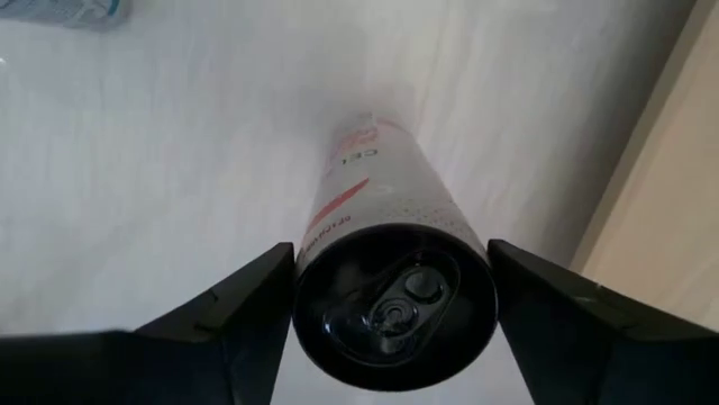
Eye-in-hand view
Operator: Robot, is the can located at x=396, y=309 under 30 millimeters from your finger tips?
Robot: Yes
